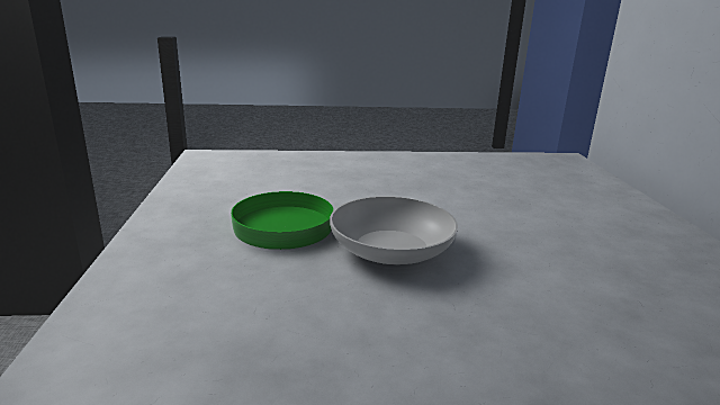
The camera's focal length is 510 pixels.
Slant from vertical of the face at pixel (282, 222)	90 degrees
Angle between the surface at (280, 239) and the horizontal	87 degrees
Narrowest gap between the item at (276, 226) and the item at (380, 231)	0.011 m
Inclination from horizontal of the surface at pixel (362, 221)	38 degrees
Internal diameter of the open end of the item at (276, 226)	0.139 m
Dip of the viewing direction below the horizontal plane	23 degrees
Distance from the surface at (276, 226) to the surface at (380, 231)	0.148 m
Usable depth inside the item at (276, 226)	0.024 m
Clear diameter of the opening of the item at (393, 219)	0.160 m
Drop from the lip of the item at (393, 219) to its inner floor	0.038 m
